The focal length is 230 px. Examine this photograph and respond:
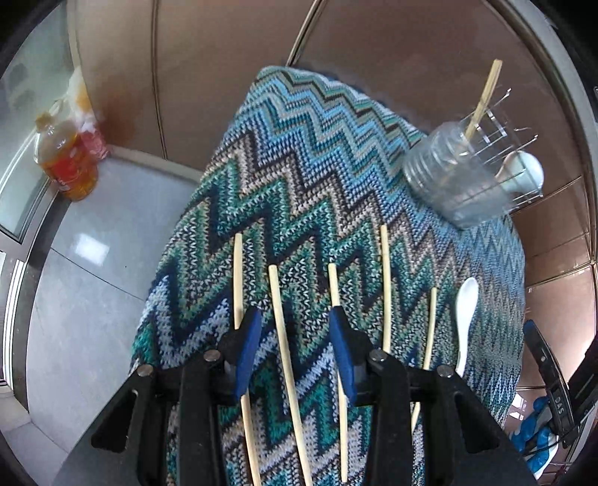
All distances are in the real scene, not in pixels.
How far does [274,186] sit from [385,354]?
13.8cm

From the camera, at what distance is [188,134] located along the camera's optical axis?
17.23 inches

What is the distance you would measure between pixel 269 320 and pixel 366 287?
0.08 metres

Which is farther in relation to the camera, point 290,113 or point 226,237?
point 290,113

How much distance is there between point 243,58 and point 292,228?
0.31 meters

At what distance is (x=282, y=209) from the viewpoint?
169 millimetres

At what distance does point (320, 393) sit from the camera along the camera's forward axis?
141mm

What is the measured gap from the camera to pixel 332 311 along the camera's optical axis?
11.6 cm

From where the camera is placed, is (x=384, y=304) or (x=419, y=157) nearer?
(x=384, y=304)

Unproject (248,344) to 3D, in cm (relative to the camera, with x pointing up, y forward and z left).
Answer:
(-3.8, 8.9, 2.0)

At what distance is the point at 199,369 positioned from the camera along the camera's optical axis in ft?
0.22

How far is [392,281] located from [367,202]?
0.247 ft

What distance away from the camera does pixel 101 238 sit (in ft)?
1.64

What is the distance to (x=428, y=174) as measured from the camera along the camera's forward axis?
204 millimetres

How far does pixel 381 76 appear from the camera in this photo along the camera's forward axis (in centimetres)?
24.1

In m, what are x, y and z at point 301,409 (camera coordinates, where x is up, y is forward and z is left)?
(-0.111, 0.134, -0.003)

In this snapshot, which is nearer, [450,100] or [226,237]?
[226,237]
